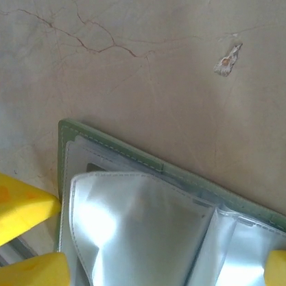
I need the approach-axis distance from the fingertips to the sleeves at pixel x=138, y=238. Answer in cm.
Looks like 2.4 cm.

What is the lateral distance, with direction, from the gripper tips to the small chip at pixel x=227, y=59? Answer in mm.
Estimate: 20 mm right.

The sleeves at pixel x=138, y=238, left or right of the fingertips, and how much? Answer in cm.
Roughly 1.2 cm left for the sleeves at pixel x=138, y=238.

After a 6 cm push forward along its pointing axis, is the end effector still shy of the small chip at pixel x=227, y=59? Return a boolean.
false

